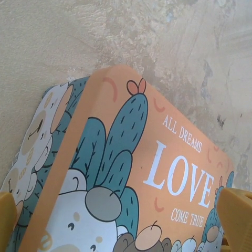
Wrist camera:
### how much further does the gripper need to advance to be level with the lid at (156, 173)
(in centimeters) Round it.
about 2 cm

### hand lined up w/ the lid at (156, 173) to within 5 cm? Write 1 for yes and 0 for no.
1

